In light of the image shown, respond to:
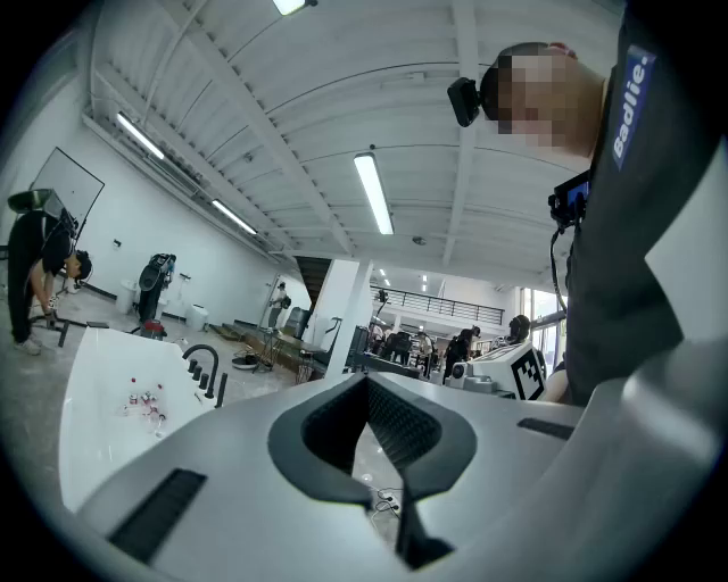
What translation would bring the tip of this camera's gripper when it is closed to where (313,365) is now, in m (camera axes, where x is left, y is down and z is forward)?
(1.041, 1.444, 3.043)

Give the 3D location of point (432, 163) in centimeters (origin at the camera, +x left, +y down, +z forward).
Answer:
(-70.3, -133.2, 148.2)

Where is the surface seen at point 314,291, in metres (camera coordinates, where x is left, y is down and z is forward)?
(1.607, 0.047, 5.259)

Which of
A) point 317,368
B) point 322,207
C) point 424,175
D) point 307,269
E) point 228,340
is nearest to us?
point 424,175

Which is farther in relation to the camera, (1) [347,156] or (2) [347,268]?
(2) [347,268]

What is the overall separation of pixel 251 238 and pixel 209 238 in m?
1.194

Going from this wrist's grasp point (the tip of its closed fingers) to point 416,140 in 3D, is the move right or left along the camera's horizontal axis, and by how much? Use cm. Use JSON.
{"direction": "right", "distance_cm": 48.5}

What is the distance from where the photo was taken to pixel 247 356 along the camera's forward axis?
256.7 centimetres

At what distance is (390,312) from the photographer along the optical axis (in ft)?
22.301

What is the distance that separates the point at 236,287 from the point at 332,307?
3.121 metres

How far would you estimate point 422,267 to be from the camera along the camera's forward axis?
3.262m

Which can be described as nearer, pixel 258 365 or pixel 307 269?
pixel 258 365

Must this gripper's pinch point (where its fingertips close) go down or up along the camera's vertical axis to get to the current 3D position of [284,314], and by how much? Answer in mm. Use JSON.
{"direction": "down", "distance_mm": 747}

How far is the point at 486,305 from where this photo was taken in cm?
658.6

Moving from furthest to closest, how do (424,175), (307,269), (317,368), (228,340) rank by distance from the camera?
(307,269)
(228,340)
(317,368)
(424,175)

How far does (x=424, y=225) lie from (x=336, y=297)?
264.3cm

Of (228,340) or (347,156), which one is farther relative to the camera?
(228,340)

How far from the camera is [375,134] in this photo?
4.435 ft

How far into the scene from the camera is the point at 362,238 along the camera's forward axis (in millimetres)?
3382

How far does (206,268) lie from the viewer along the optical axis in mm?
3510

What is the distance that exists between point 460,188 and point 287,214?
10.280ft

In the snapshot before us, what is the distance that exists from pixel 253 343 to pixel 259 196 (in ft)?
11.010

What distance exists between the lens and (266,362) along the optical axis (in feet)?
9.816

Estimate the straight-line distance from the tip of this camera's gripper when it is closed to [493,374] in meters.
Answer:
0.131

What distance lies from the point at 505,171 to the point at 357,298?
119.83 inches

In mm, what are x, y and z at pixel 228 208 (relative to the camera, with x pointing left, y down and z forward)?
(2756, -1639, 2698)

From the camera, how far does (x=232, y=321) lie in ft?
14.501
